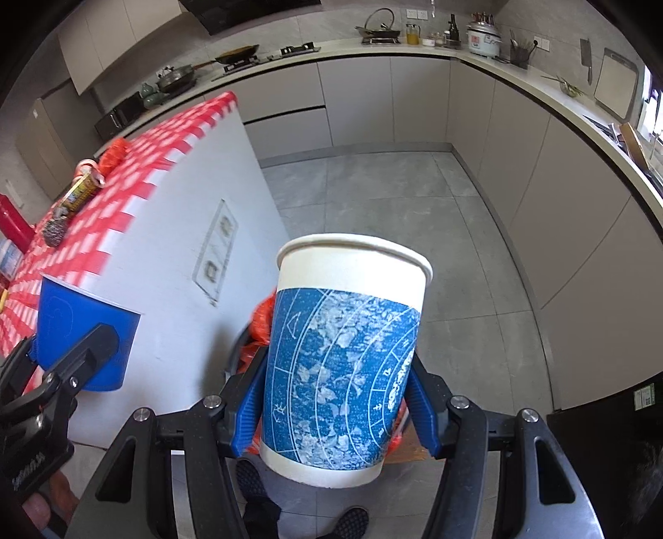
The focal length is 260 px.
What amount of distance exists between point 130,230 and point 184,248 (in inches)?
4.55

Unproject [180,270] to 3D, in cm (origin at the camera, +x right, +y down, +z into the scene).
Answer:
(-22.3, -2.2, 32.1)

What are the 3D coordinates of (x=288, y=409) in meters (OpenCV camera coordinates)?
(-0.015, 0.041, 0.077)

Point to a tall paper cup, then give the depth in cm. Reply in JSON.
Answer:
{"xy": [348, 365], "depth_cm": 7.6}

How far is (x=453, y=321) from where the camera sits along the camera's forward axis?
979 millimetres

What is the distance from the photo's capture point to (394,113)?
1376mm

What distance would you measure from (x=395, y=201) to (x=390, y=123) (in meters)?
0.618

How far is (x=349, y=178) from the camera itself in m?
1.551

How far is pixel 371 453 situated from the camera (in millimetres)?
77

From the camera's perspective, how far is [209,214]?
40.0 cm

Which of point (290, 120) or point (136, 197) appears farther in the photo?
point (290, 120)

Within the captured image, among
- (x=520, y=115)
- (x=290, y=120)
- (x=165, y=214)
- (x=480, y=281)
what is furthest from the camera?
(x=290, y=120)

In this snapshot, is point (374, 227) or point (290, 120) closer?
point (374, 227)

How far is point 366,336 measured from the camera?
0.078 meters

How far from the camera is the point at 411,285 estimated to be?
8.5cm

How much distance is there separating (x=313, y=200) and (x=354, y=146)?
1.883 ft

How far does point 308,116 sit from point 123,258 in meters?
1.631

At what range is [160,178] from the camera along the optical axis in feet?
0.846
